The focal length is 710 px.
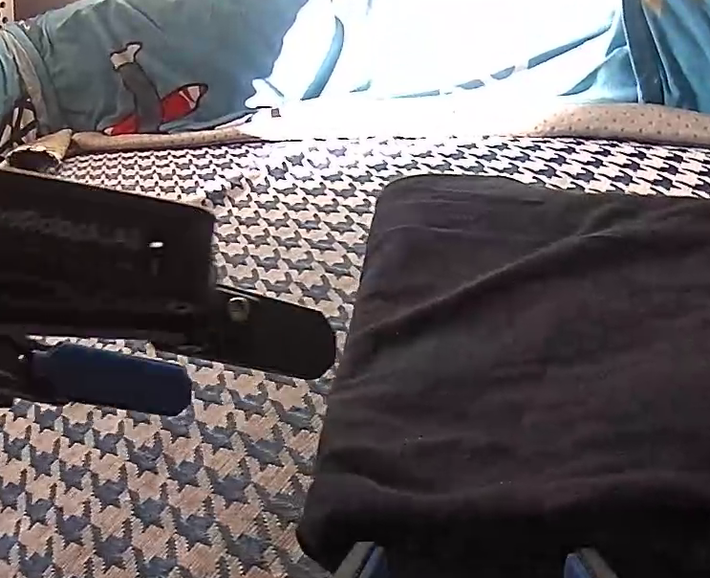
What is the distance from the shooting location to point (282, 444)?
27.3 cm

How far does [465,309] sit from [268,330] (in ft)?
0.398

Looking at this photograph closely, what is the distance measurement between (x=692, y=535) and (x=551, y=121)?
39.3cm

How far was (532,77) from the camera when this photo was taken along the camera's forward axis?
53.2 cm

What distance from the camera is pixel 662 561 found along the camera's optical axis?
17.1 centimetres

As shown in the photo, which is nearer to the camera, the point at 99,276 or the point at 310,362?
the point at 99,276

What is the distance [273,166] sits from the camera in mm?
536

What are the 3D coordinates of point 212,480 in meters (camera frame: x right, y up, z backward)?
(-0.055, -0.070, -0.260)

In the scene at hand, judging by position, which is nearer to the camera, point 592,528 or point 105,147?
point 592,528

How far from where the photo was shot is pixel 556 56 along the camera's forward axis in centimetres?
52.0

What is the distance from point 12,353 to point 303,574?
0.380 ft

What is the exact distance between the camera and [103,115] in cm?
77.9

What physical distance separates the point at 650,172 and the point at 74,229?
0.384 meters

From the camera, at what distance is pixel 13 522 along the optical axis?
0.258 meters

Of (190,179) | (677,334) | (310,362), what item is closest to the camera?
(310,362)

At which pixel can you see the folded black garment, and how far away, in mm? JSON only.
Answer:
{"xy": [584, 383], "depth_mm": 224}

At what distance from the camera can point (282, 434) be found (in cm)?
27.8

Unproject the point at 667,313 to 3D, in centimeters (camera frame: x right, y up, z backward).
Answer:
(11.2, -0.7, -24.0)
